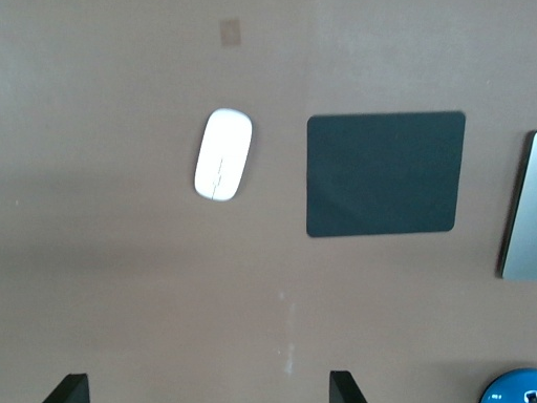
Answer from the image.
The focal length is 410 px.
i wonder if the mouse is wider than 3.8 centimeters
yes

